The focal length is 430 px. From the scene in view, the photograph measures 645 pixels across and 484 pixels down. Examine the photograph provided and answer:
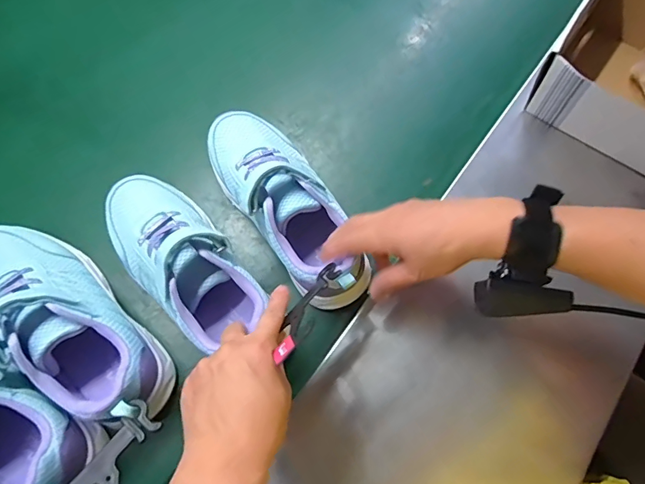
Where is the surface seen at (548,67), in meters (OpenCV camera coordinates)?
(0.236, -0.183, 0.436)

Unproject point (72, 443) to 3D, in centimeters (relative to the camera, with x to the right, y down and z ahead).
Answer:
(-20.5, 16.6, 37.7)

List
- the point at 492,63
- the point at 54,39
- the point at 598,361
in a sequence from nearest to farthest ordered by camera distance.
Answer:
the point at 598,361 < the point at 492,63 < the point at 54,39

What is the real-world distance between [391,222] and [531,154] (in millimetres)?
252

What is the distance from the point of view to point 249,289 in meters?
0.398

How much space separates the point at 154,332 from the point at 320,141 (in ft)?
0.898

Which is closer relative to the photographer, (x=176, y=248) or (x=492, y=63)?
(x=176, y=248)

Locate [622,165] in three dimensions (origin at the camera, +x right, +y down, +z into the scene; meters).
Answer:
(0.338, -0.086, 0.463)

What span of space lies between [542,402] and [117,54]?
0.662 metres

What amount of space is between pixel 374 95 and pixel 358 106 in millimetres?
26

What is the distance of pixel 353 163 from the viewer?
0.500m

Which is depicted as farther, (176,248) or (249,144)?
(249,144)

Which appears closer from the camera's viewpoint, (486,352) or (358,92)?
(486,352)

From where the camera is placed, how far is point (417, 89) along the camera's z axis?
52.8 centimetres

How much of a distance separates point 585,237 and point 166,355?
1.249ft

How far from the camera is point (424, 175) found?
1.601ft

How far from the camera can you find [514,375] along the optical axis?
0.453 meters

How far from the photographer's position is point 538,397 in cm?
44.1

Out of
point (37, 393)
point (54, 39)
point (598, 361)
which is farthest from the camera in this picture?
point (54, 39)

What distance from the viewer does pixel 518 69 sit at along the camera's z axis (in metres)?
0.508

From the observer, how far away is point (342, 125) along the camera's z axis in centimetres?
51.6

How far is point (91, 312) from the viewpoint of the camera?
39.1 cm

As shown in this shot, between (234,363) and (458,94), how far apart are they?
0.406 m
